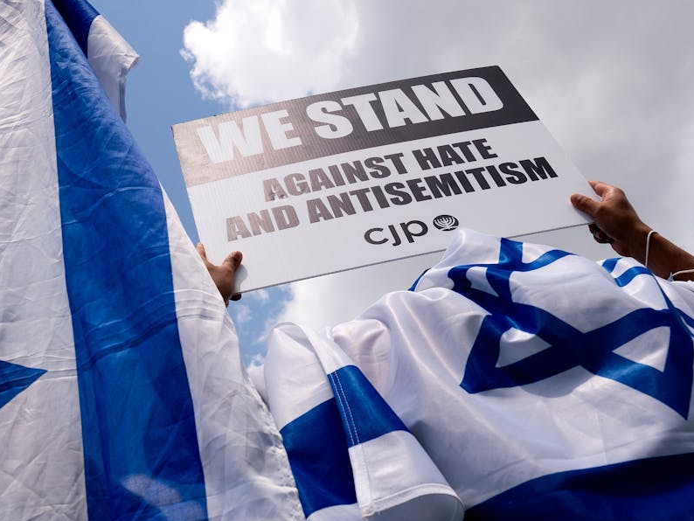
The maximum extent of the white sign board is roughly 0.6 meters.
